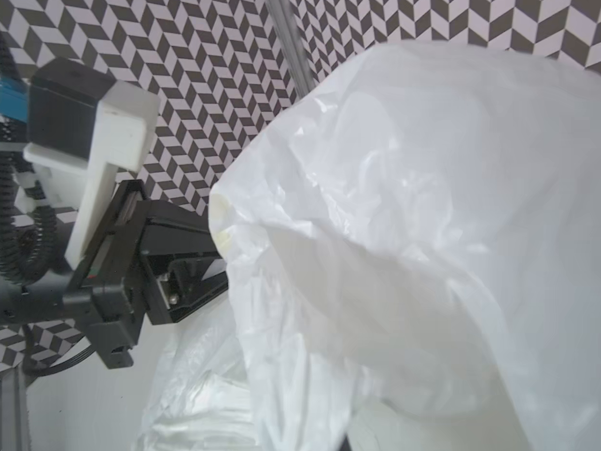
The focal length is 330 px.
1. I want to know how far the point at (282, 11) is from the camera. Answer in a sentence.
The camera sees the point at (282, 11) at a depth of 0.545 m.
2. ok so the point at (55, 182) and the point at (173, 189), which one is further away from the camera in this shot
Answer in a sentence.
Out of the point at (55, 182) and the point at (173, 189), the one further from the camera is the point at (173, 189).
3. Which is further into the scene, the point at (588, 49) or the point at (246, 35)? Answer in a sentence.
In terms of distance to the camera, between the point at (588, 49) and the point at (246, 35) the larger belongs to the point at (246, 35).
